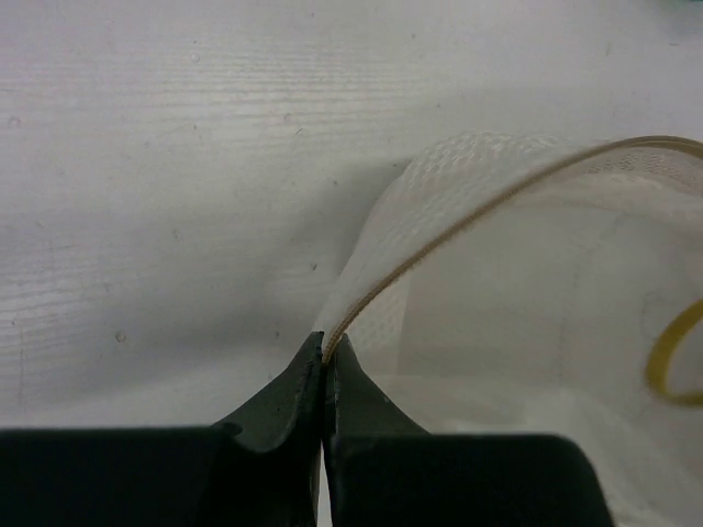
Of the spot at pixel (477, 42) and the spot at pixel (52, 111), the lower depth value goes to the spot at pixel (52, 111).
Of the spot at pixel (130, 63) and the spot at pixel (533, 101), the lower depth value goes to the spot at pixel (130, 63).
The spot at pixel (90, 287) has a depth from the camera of 17 cm.
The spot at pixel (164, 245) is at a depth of 17 cm.
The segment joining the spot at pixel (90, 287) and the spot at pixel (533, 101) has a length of 24 cm.
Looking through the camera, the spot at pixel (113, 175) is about 16 cm away.
